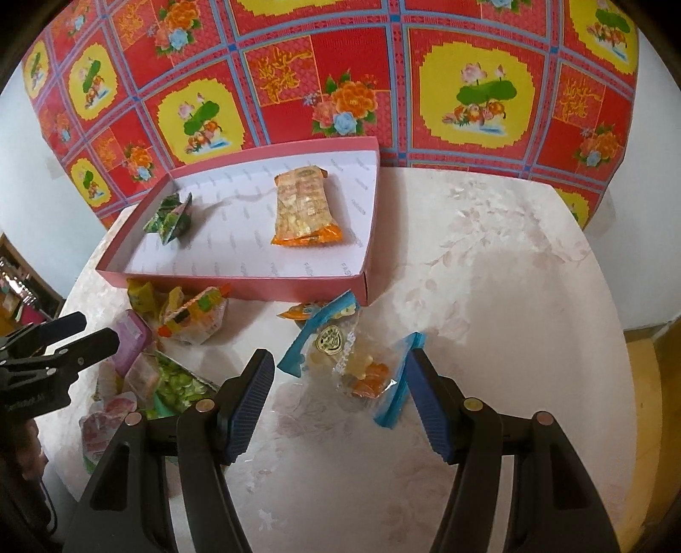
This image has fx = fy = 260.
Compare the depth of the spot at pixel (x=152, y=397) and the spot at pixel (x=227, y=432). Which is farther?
spot at pixel (x=152, y=397)
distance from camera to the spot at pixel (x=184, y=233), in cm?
23.3
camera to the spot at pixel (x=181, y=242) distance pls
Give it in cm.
22.5
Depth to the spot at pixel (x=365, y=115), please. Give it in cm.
21.3
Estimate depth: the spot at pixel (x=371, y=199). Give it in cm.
21.5
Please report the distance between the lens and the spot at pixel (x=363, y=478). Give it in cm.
10.3
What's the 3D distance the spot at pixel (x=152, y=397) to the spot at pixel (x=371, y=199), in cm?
22.2
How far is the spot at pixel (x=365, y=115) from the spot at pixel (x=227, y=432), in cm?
26.2
